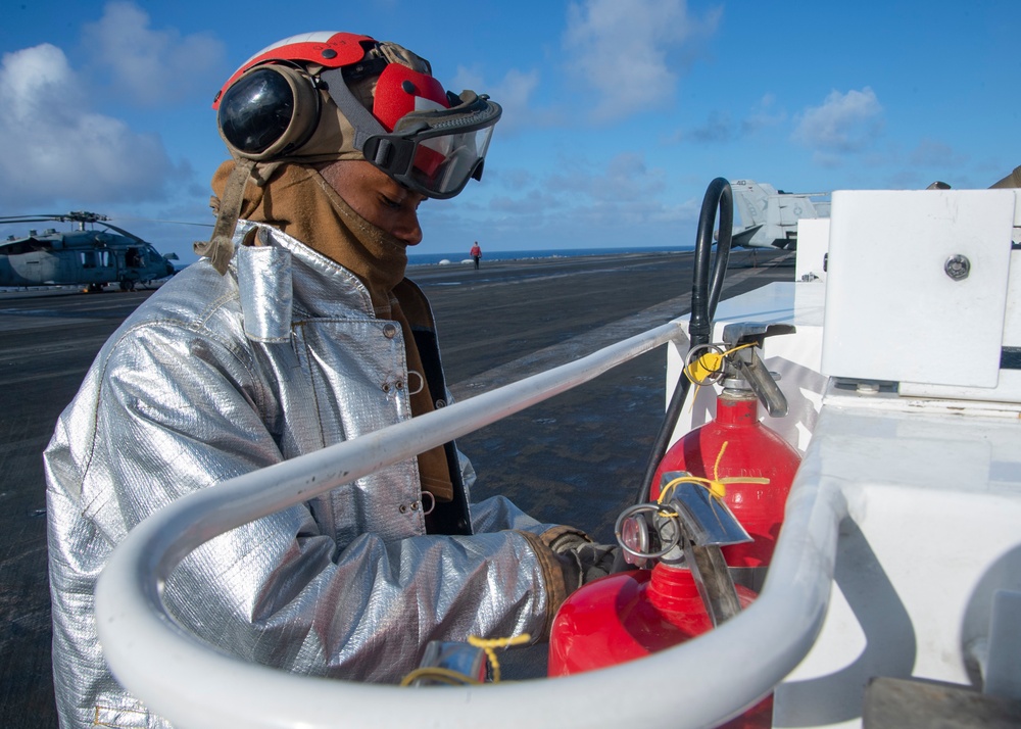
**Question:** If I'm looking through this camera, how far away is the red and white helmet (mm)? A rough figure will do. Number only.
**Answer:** 1054

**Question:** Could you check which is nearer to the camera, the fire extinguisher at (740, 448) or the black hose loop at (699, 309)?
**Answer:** fire extinguisher

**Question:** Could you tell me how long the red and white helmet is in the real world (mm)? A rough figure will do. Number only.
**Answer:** 309

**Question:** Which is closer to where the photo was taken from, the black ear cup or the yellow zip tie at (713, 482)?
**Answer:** yellow zip tie

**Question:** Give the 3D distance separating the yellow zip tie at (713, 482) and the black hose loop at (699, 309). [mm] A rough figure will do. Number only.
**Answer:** 345

